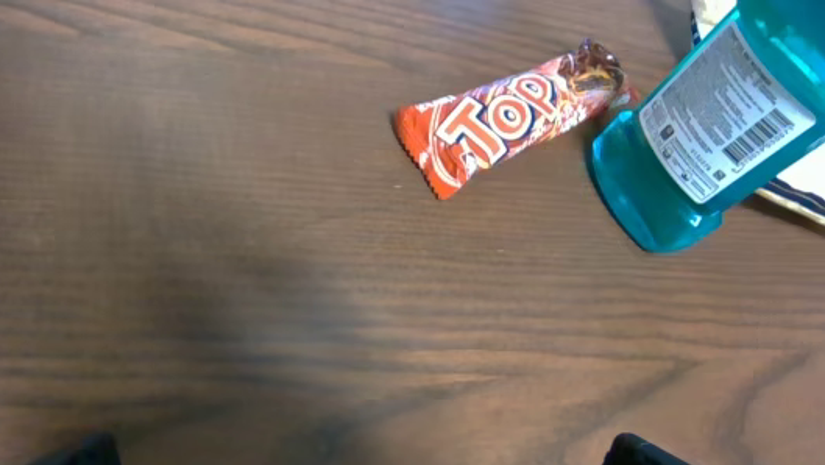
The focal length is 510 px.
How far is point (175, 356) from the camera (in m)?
0.184
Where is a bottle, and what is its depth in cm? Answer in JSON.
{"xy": [750, 103], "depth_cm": 20.7}
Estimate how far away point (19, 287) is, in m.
0.180
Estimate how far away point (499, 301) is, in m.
0.232
